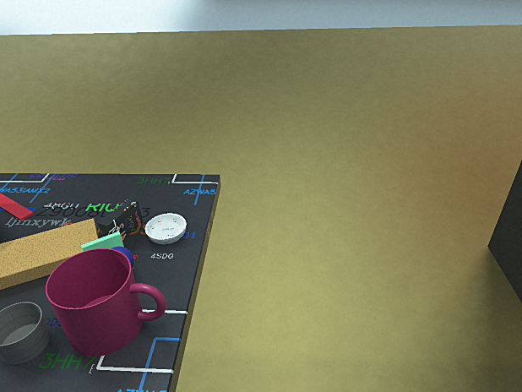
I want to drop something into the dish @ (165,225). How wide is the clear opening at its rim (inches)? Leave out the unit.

2.1

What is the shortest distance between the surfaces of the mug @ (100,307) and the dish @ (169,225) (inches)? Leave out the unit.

3.7

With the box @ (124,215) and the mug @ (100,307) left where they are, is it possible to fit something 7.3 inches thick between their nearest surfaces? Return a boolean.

false

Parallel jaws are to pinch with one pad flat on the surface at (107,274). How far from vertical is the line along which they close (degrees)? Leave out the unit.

89

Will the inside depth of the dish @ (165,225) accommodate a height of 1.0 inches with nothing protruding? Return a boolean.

false

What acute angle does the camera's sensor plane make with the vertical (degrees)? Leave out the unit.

35

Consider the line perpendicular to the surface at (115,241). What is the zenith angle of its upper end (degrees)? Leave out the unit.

89

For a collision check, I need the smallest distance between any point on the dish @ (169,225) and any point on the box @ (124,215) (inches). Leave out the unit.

0.8

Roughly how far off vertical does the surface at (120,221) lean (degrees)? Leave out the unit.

1

